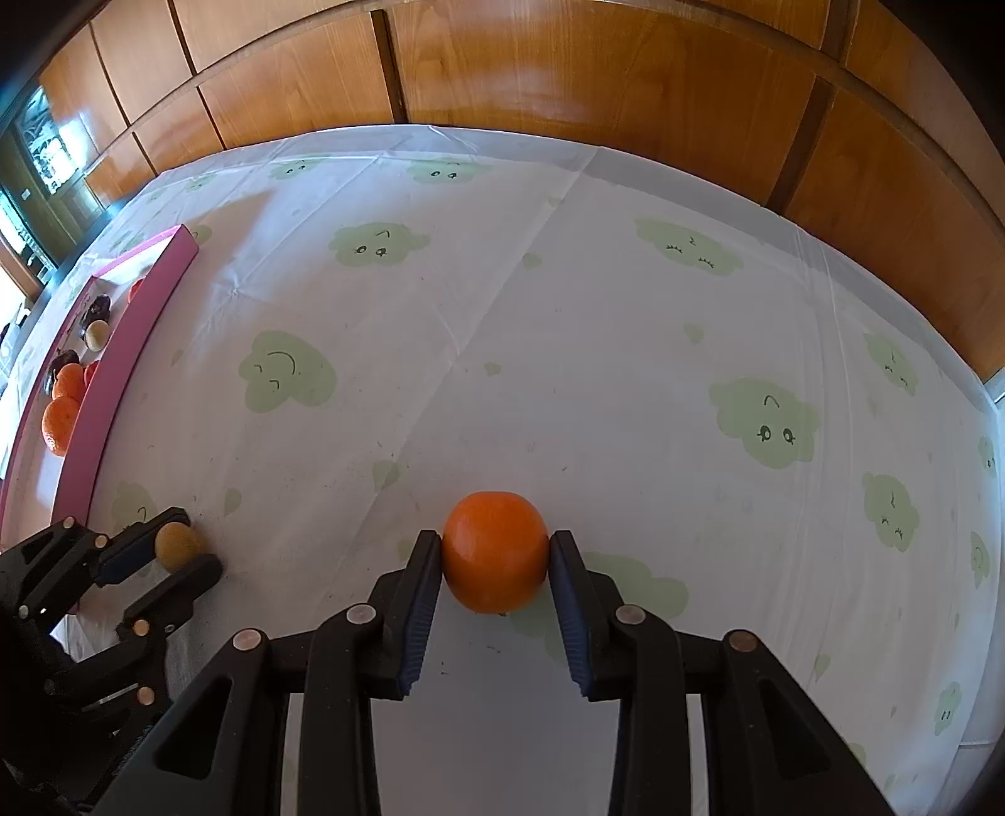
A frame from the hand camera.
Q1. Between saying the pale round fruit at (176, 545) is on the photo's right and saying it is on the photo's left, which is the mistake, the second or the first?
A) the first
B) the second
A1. A)

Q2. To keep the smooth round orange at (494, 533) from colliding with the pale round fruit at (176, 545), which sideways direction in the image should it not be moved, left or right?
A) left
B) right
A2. A)

